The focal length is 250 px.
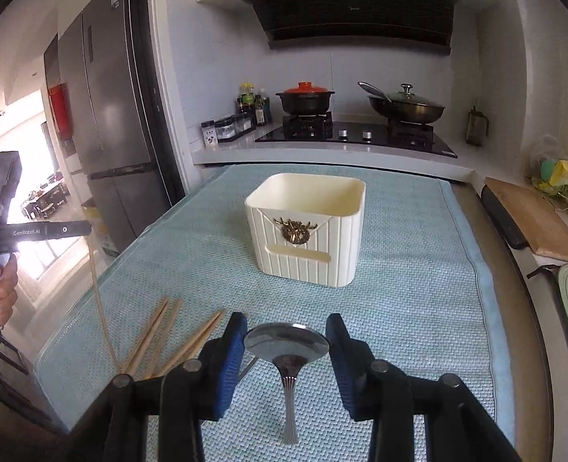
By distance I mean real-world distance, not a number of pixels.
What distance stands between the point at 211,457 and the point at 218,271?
1.007ft

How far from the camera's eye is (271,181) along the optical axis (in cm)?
41.5

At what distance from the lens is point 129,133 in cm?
90.8

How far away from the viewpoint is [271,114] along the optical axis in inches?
51.04

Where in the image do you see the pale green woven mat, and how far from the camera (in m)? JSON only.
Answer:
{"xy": [410, 297], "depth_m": 0.329}

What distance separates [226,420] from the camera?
0.681 feet

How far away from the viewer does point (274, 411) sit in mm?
216

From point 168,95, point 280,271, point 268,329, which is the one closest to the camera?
point 268,329

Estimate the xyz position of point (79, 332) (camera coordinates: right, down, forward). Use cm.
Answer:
(-38.1, 17.6, 30.9)

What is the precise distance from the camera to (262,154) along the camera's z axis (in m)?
0.838

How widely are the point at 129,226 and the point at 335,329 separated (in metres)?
1.574

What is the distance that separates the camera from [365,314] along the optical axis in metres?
0.312

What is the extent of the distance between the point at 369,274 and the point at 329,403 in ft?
0.722

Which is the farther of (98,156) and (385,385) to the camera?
(98,156)

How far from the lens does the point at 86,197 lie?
1.928 metres

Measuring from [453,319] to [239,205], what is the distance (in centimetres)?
53.0

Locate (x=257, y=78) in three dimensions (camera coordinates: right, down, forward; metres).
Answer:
(-0.148, -0.864, 1.200)

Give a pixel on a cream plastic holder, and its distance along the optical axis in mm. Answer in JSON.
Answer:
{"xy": [309, 236], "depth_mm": 323}

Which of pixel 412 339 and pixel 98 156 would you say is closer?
pixel 412 339

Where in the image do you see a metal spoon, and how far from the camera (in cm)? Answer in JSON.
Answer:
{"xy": [286, 345], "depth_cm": 10.8}
